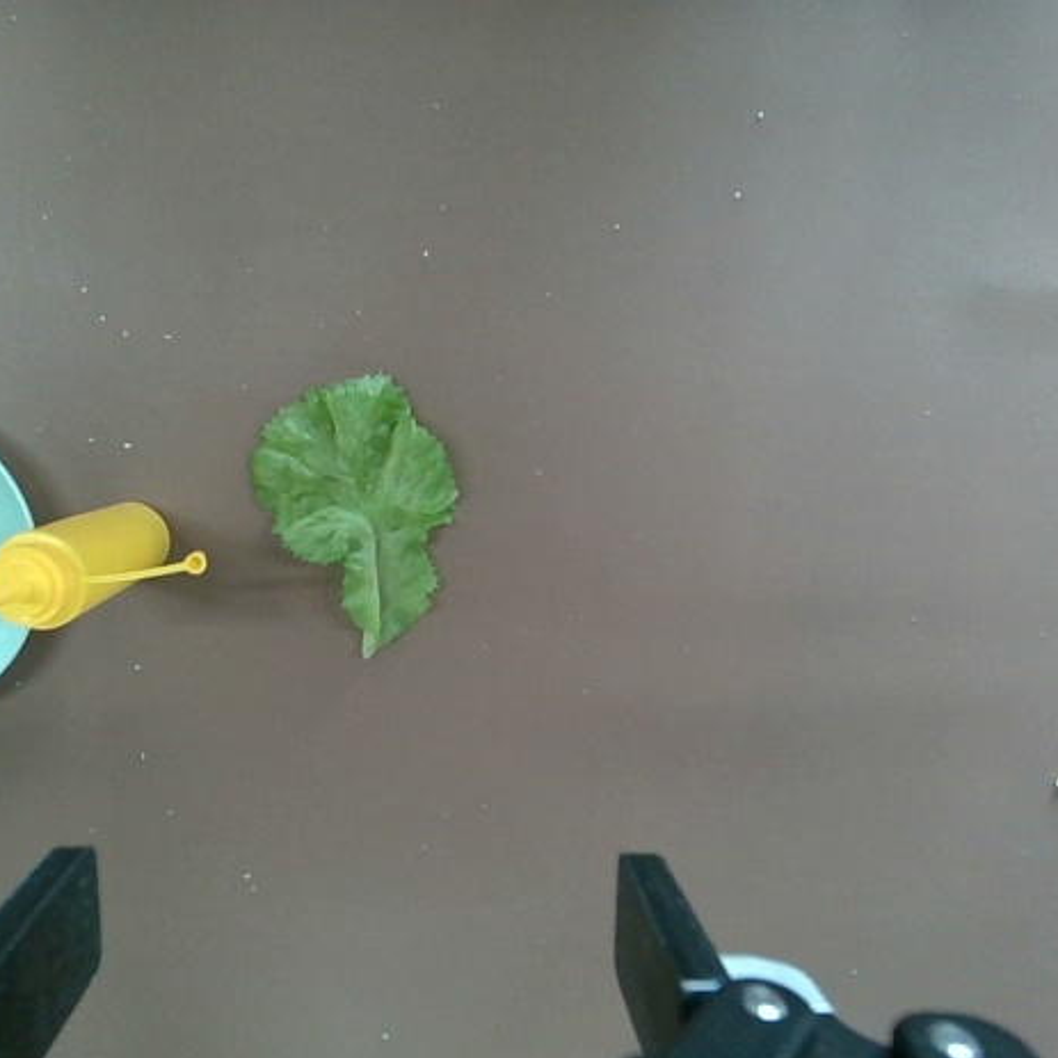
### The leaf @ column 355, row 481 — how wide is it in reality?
About 4.2 inches.

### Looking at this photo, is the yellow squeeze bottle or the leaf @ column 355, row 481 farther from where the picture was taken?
The leaf.

